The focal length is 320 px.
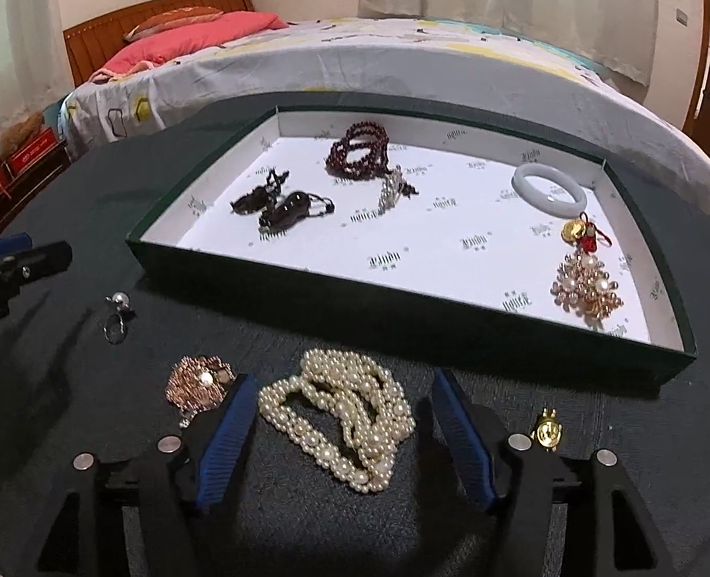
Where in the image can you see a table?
(16, 418)

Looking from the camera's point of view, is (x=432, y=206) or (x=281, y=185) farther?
(x=281, y=185)

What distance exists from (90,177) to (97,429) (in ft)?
1.26

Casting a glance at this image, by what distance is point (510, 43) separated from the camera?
31.51 inches

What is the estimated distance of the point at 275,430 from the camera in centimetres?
12.1

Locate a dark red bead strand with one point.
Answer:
[359, 151]

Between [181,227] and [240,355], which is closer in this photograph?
[240,355]

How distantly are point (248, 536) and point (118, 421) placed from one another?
87 mm

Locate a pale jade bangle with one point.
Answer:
(549,189)

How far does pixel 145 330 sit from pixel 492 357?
0.600ft

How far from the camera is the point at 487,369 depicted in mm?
136

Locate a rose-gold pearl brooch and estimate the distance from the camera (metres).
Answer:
(588, 286), 0.147 metres

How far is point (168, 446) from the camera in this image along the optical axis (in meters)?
0.07

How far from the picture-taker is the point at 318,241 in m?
0.19

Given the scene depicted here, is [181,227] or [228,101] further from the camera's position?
[228,101]

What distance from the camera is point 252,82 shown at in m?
0.52

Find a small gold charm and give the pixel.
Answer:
(546,431)

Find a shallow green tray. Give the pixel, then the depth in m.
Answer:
(393,291), 0.121 m

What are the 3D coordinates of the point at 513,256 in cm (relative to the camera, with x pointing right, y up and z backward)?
(9.8, 2.0, -18.1)

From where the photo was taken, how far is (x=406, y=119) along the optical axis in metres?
0.26

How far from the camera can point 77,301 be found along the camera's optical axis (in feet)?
0.56

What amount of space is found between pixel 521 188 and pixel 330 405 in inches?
8.41

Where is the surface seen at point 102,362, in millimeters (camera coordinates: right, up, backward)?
(-145, -42, -140)
